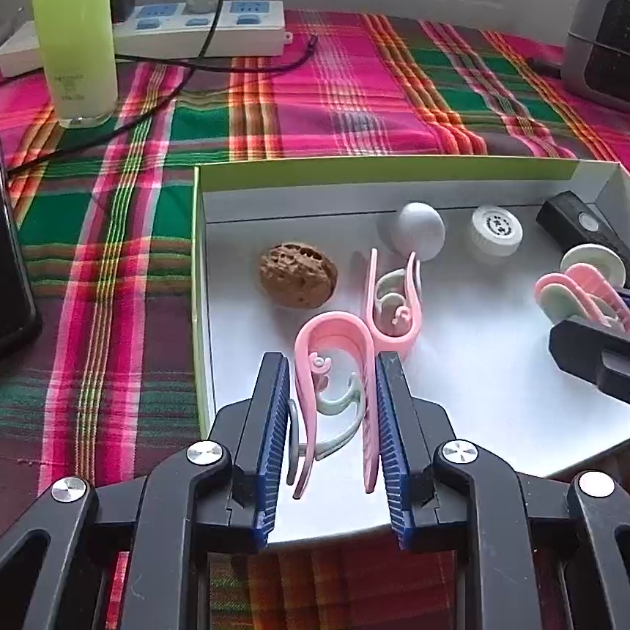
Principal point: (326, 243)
Hey, could you tell me where the green bottle sits relative to the gripper camera? Give me x, y, z in centimetres, with the axes defined as x right, y down, z forward. Answer: [-14.3, -13.6, 19.7]
Provide the 3D position vector of the white ball in the camera's frame, axes x right, y down, z forward, in centimetres. Answer: [3.9, -0.9, 19.1]
Measured from the camera, what are the coordinates of the power strip along x right, y down, z forward? Please use centimetres. Answer: [-10.1, -17.2, 31.0]
In centimetres, what is the displacement from the camera's optical center to the grey heater? Use the axes x right, y down, z forward. Answer: [26.7, -19.5, 31.6]
Output the position of the walnut relative to the camera: x, y, z in centimetres, axes x right, y down, z forward. Answer: [-1.1, 0.9, 16.4]
